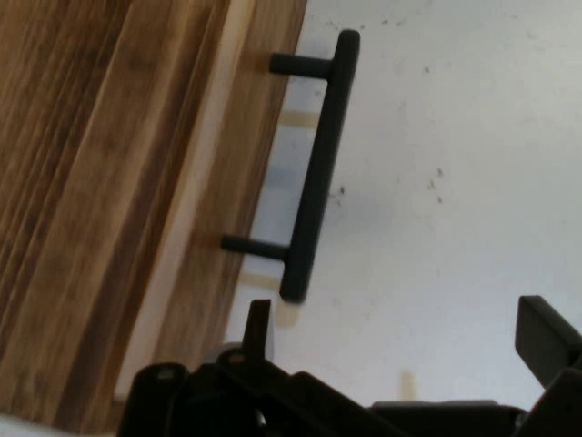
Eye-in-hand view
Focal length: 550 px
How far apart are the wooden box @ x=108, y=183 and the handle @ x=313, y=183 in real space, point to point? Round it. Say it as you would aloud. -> twelve centimetres
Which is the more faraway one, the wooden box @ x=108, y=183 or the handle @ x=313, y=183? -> the handle
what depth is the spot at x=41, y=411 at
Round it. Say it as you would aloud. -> twenty-four centimetres
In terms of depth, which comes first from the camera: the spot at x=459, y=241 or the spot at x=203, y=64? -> the spot at x=203, y=64
